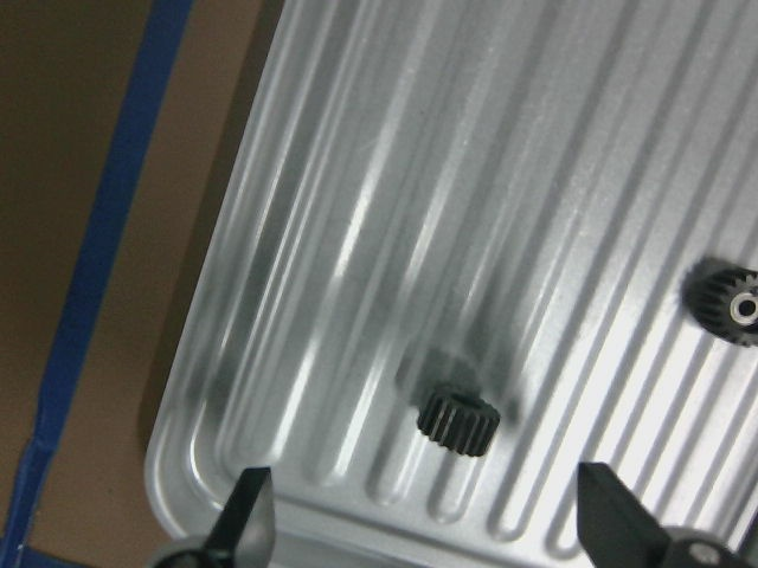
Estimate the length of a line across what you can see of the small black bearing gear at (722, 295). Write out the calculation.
Real span ≈ 1.9 cm
Edges: (722, 270), (722, 337)
Span in the image = 337 - 270 = 67 px
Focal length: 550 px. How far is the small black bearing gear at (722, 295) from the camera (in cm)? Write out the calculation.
Depth = focal length × real span / span in the image = 550 × 1.9 / 67 = 15.6 cm
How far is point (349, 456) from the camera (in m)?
0.169
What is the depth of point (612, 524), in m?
0.124
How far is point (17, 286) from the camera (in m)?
0.159
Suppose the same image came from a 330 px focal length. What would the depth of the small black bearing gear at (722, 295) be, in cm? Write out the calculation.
Depth = focal length × real span / span in the image = 330 × 1.9 / 67 = 9.4 cm
